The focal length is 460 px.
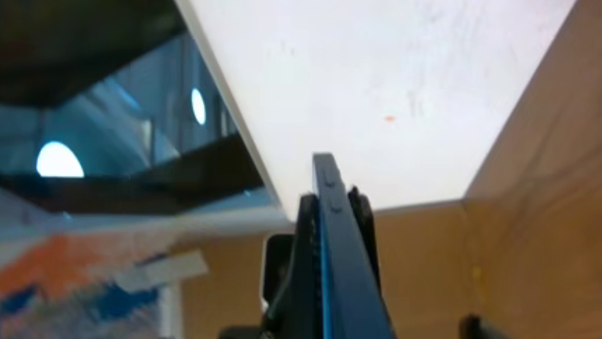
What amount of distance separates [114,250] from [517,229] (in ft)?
2.68

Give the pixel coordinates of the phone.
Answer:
(338,315)

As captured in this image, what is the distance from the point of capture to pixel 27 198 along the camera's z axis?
2.968 feet

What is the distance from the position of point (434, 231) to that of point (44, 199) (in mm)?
788

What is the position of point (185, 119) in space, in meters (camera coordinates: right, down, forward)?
(-0.170, -0.073, 0.679)

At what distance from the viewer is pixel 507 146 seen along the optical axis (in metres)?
0.65

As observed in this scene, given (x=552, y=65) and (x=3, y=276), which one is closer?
(x=552, y=65)

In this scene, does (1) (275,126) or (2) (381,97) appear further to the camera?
(1) (275,126)

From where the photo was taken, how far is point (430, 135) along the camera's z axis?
2.166 ft

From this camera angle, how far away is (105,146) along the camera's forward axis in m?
0.74

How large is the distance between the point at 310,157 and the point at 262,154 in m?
0.07

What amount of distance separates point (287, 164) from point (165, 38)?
27.9cm

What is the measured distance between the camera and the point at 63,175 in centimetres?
82.8

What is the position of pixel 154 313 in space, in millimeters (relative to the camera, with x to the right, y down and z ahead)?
(-306, 301, 936)

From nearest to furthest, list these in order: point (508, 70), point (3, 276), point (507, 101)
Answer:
point (508, 70), point (507, 101), point (3, 276)

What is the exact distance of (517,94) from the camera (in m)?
0.57

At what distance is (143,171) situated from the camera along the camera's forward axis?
829mm

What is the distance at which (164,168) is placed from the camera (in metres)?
0.82
